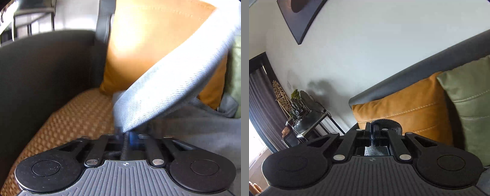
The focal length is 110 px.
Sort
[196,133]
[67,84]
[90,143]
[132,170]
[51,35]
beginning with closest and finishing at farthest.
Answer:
1. [132,170]
2. [90,143]
3. [196,133]
4. [51,35]
5. [67,84]

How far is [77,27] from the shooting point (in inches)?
18.62

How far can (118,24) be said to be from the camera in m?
0.29

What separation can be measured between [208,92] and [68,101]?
1.365ft

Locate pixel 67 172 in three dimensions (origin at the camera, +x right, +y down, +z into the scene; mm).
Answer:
(-29, 40, 46)

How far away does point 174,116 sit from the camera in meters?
0.21

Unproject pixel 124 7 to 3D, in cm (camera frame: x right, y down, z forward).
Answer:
(1.0, -27.1, 25.9)

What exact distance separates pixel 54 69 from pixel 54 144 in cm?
19.9

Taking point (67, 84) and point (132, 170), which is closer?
point (132, 170)

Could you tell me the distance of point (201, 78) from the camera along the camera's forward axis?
2.96 inches

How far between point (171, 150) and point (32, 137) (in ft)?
0.95

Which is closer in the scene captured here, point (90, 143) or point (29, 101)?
point (90, 143)

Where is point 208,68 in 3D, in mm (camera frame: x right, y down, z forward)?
(73, -25, 70)

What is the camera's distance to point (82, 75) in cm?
39.6

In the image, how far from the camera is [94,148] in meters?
0.07

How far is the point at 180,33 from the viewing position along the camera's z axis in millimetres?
222

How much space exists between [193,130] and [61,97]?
0.35m

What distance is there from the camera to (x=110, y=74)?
340 millimetres

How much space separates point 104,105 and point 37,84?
0.663ft

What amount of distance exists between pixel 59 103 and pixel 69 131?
106 mm

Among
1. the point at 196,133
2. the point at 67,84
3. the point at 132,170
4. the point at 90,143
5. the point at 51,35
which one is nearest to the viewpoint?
the point at 132,170

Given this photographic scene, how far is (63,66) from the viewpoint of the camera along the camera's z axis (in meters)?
0.30

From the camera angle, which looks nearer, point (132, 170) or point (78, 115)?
point (132, 170)
